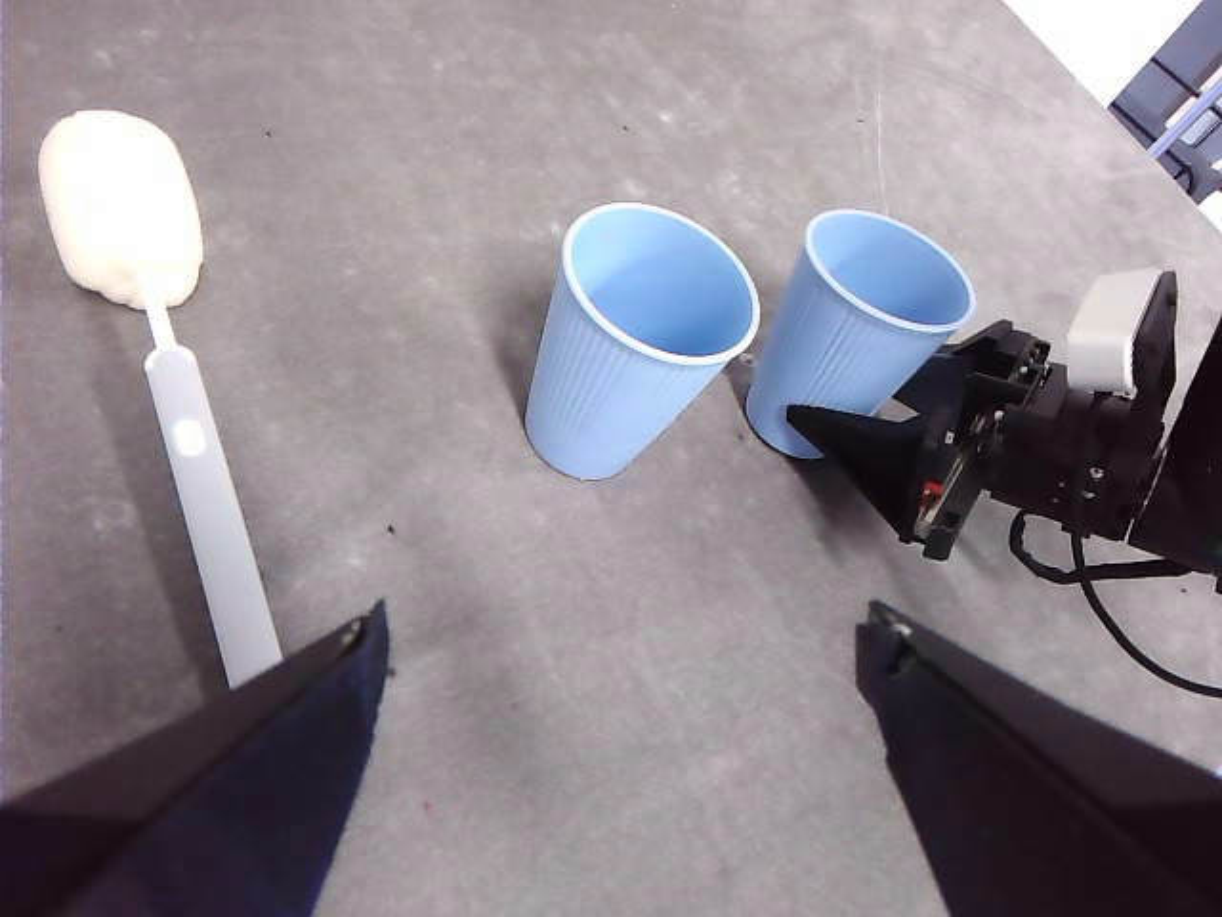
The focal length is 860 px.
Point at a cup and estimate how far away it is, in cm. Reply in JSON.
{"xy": [655, 304], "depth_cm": 40.1}
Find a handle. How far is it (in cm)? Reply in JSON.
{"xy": [222, 549], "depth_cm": 31.5}
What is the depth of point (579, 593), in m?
0.377
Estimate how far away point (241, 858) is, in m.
0.090
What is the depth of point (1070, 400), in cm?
35.1
